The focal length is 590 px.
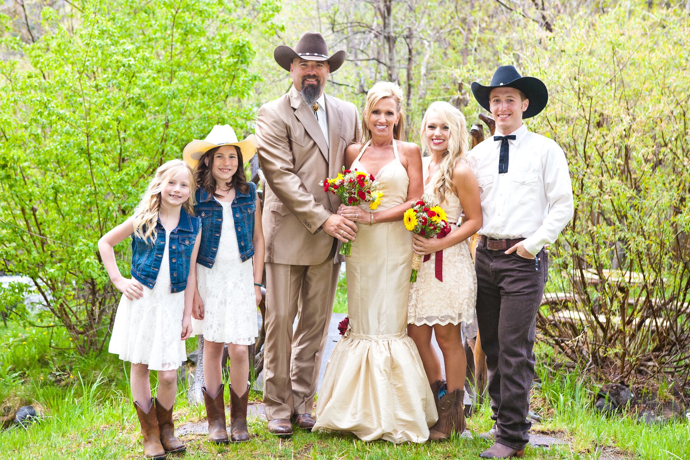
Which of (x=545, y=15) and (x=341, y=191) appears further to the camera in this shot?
(x=545, y=15)

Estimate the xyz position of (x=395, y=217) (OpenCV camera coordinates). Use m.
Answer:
(0.36, -0.09, 4.15)

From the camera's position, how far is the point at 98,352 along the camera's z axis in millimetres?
7759

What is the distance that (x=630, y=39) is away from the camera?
6.44 meters

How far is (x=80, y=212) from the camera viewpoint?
23.0 feet

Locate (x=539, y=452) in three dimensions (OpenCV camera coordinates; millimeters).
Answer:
(1358, 1548, 4083)

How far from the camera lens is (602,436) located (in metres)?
4.53

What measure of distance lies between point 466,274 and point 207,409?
6.68 ft

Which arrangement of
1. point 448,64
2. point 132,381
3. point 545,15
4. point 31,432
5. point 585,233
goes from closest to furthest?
point 132,381
point 31,432
point 585,233
point 545,15
point 448,64

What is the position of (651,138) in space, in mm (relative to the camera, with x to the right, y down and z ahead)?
(3162, -948, 6054)

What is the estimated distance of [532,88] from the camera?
392 centimetres

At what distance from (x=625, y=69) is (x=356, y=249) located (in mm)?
4037

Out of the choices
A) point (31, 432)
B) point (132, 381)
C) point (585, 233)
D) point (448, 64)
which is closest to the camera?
point (132, 381)

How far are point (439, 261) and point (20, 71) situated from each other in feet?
17.7

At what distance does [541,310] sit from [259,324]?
3406mm

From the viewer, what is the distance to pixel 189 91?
7192mm

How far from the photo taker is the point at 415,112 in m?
13.9

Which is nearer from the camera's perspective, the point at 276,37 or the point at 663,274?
the point at 663,274

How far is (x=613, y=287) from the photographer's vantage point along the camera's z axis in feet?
20.0

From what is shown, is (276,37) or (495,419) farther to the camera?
(276,37)

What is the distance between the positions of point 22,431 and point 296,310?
9.19 feet

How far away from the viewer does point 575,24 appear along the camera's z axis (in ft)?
24.7

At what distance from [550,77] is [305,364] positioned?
3865 mm
